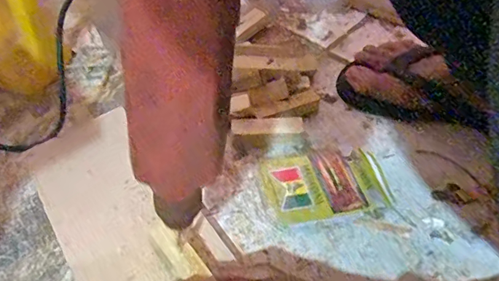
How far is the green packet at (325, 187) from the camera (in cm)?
44.4
